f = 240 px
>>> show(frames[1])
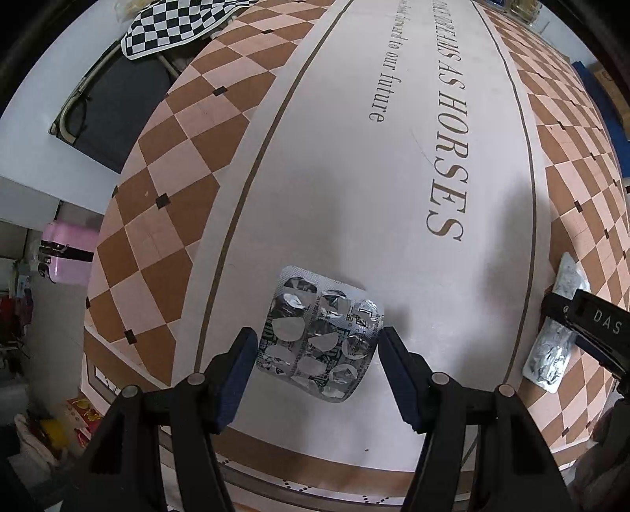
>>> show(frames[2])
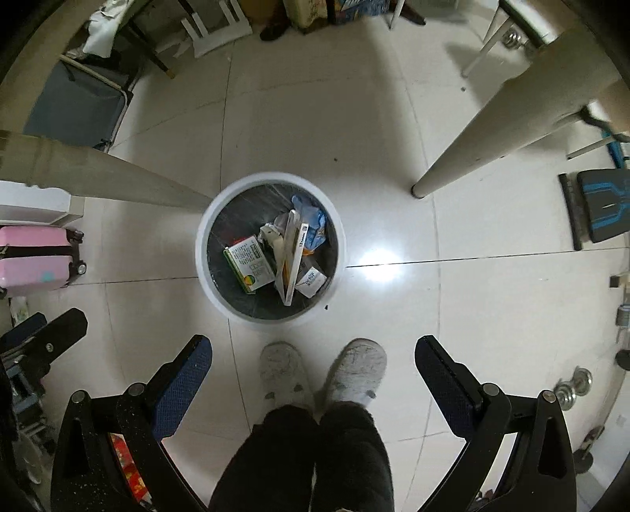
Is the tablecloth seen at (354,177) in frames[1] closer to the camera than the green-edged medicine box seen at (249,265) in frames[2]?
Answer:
yep
